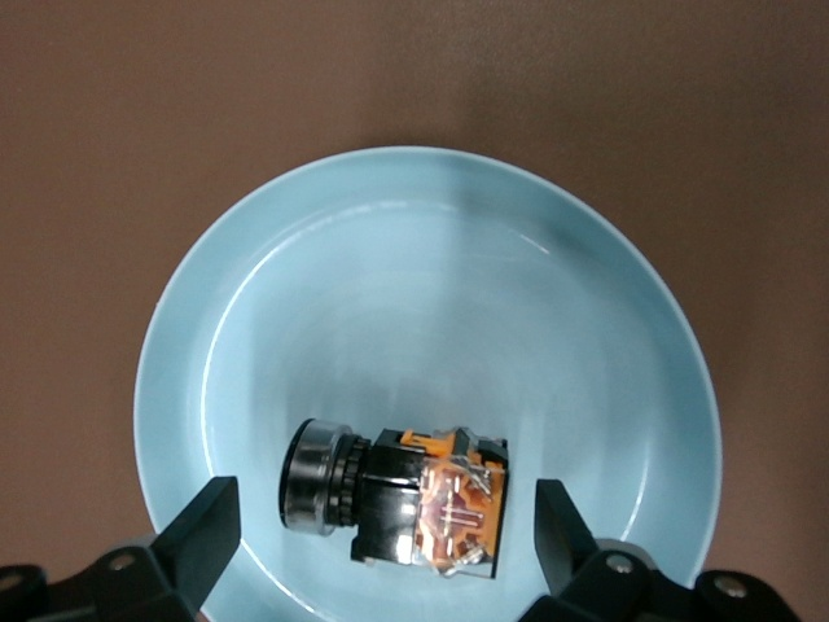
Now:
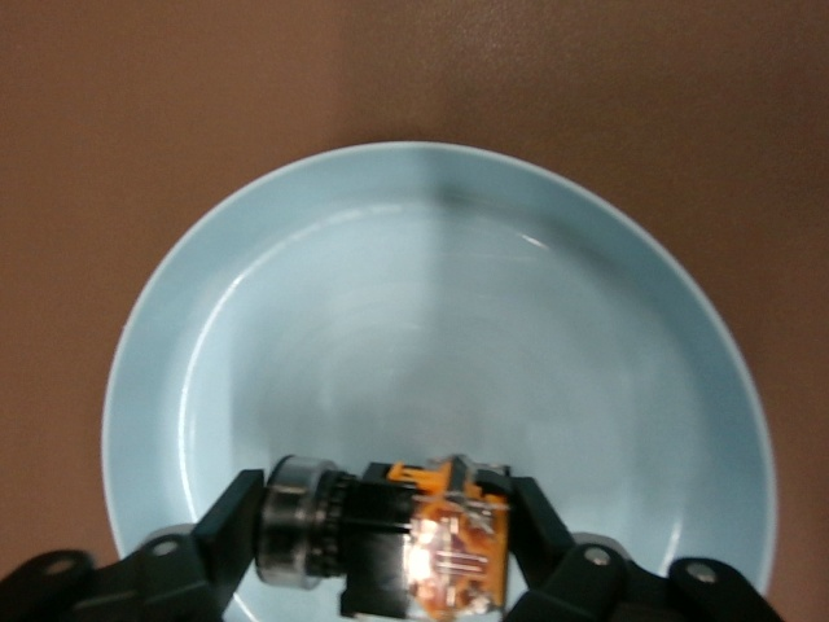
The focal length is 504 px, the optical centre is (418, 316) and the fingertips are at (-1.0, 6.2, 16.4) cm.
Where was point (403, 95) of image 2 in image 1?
[421, 100]
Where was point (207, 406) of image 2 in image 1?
[229, 376]
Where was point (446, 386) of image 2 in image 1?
[448, 364]
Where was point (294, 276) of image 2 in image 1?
[310, 263]
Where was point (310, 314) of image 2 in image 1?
[324, 296]
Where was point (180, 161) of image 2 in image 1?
[205, 154]
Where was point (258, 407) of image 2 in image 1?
[276, 377]
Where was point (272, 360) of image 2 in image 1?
[290, 336]
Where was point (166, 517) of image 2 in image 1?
[188, 479]
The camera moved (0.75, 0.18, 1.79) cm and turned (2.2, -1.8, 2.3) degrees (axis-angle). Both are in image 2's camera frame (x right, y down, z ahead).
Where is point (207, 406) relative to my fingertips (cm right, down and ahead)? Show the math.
Match in image 1: (229, 376)
Lens distortion: small
Corrected for the turn = (229, 376) rotated by (-2.2, 1.8, -2.3) degrees = (249, 402)
Disparity in x = 249 - 207 = 42 px
Pixels from centre = 249 - 418 = -169 px
Depth = (focal length * move right - pixels from centre * move ahead) / disparity = (504 * 0.75 - (-169) * 1.79) / 42 = (378 - (-302.51)) / 42 = 680.51 / 42 = 16.2 cm
Right of the camera = (x - centre x) * depth / focal length = (207 - 418) * 16.2 / 504 = -6.8 cm
Down from the camera = (y - centre y) * depth / focal length = (406 - 316) * 16.2 / 504 = 2.9 cm
Offset = (right, down, depth) - fingertips = (-6.8, 2.9, 16.2) - (-1.0, 6.2, 16.4) = (-5.8, -3.3, -0.2) cm
Between the fingers? no
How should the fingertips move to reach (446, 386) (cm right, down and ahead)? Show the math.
Match in image 1: (448, 364)
Lens distortion: small
Corrected for the turn = (448, 364) rotated by (-2.2, 1.8, -2.3) degrees = (466, 382)
Disparity in x = 466 - 446 = 20 px
Pixels from centre = 466 - 418 = 48 px
Depth = (focal length * move right - pixels from centre * move ahead) / disparity = (504 * 0.75 - 48 * 1.79) / 20 = (378 - 85.92) / 20 = 292.08 / 20 = 14.6 cm
Right of the camera = (x - centre x) * depth / focal length = (446 - 418) * 14.6 / 504 = 0.8 cm
Down from the camera = (y - centre y) * depth / focal length = (386 - 316) * 14.6 / 504 = 2.0 cm
Offset = (right, down, depth) - fingertips = (0.8, 2.0, 14.6) - (-1.0, 6.2, 16.4) = (1.8, -4.2, -1.8) cm
Between the fingers? no
